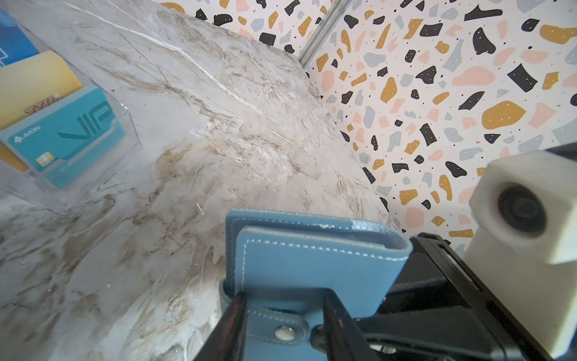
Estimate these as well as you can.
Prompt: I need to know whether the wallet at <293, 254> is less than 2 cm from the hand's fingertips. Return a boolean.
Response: False

